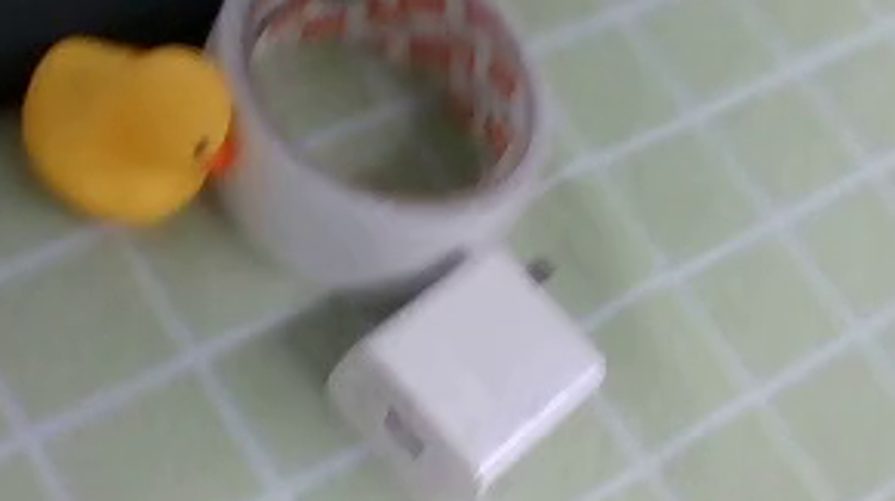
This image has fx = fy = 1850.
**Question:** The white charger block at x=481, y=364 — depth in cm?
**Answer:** 45.7 cm.

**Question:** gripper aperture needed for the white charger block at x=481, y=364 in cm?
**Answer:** 6.0 cm.

